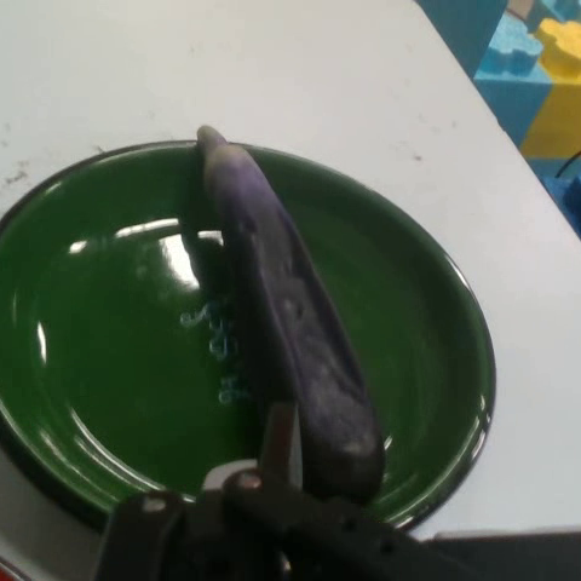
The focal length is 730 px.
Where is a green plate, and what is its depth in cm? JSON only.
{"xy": [102, 350], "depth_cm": 31.2}
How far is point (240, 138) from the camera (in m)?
0.45
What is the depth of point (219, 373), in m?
0.32
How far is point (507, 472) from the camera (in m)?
0.33
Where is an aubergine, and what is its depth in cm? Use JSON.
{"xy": [299, 356], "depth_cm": 29.2}
